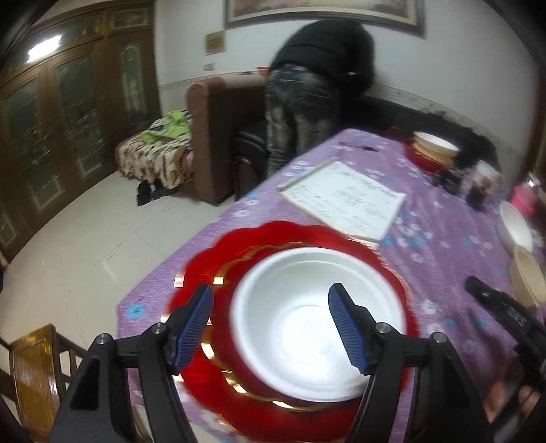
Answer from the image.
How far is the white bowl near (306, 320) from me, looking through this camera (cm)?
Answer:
About 17.1 centimetres.
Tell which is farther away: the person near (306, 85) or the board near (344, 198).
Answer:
The farther one is the person.
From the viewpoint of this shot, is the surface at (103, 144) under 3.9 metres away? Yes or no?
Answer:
Yes
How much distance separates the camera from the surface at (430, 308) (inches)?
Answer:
Somewhere near 7.1 inches.
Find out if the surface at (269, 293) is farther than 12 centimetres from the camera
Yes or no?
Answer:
Yes
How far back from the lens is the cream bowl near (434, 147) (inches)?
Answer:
Roughly 16.2 inches.
